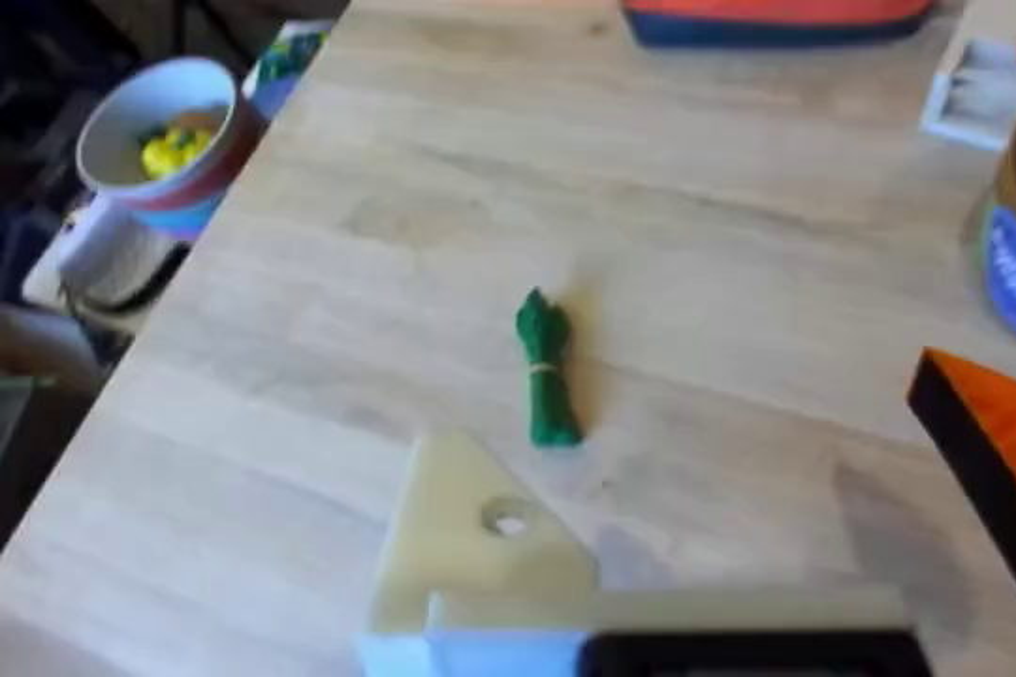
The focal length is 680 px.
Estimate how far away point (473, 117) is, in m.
0.553
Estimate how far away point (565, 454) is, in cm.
42.0
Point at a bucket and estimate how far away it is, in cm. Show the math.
Position in the image: (185, 83)
Opposite edges: (125, 205), (215, 65)
Apparent size = √((215 − 125)² + (205 − 65)²) = 166 px
Physical size ≈ 15.6 cm
Depth = focal length × physical size / apparent size = 680 × 15.6 / 166 = 63.9 cm
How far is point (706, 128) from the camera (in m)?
0.506
